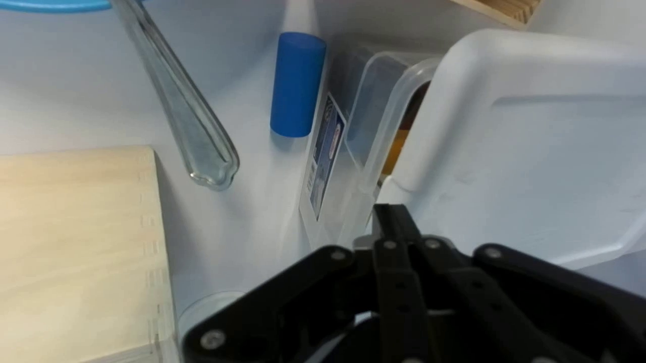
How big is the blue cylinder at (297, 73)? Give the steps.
Physical size ≈ 6.8 cm
Endpoints: (290, 136), (303, 33)
Size in the image = √((303 − 290)² + (136 − 33)²) = 104 px
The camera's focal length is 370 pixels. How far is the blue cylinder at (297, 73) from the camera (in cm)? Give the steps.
Distance from the camera = focal length × physical size / size in the image = 370 × 6.8 / 104 = 24.2 cm
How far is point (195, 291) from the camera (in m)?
0.36
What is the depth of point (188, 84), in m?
0.14
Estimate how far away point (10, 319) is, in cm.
14.5
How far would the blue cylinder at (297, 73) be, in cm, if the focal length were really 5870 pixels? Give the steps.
Distance from the camera = focal length × physical size / size in the image = 5870 × 6.8 / 104 = 383.8 cm
